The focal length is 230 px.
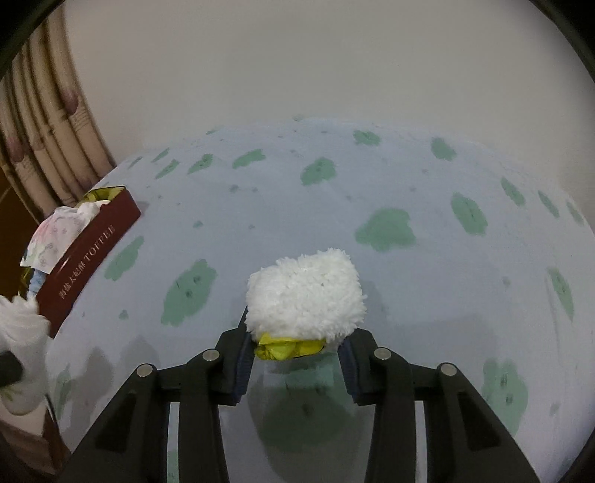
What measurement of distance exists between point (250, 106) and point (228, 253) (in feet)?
1.19

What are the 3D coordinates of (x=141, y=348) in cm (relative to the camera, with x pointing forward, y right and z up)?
(13.3, -11.7, -7.3)

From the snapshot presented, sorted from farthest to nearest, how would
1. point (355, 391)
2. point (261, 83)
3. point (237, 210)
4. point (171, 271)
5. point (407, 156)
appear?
point (261, 83), point (407, 156), point (237, 210), point (171, 271), point (355, 391)

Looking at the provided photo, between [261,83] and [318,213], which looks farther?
[261,83]

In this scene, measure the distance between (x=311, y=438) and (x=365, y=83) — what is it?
0.45 metres

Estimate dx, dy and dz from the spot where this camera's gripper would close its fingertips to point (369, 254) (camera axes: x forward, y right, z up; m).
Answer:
(0.036, 0.053, 0.035)

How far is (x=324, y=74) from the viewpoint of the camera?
0.30 metres

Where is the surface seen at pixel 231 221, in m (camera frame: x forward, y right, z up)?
(0.216, -0.063, 0.030)

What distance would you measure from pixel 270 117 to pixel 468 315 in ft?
1.49

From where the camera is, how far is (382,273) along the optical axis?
152 millimetres

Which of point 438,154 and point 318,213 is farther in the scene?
point 438,154

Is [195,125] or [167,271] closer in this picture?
[167,271]

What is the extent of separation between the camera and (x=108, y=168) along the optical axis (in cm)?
63.1

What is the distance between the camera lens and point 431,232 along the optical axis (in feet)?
0.56

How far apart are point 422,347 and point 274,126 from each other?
41.1cm

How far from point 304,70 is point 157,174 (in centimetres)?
32.5

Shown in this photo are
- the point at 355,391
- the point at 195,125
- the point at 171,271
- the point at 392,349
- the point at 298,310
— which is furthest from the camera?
the point at 195,125

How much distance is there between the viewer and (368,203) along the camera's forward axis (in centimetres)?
20.5

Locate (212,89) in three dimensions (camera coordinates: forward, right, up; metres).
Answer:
(0.371, -0.177, 0.344)

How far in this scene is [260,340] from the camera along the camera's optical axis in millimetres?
86

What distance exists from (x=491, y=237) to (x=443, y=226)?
0.06 metres

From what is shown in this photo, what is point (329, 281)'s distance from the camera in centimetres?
9.7

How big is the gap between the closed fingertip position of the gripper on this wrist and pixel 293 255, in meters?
0.06

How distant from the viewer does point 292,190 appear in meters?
0.24

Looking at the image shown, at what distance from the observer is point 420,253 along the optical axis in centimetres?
15.8

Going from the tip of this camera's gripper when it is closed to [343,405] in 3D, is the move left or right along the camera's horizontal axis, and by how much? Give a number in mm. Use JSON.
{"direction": "right", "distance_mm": 24}

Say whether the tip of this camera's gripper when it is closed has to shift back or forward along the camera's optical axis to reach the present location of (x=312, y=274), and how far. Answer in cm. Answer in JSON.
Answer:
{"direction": "back", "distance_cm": 3.1}
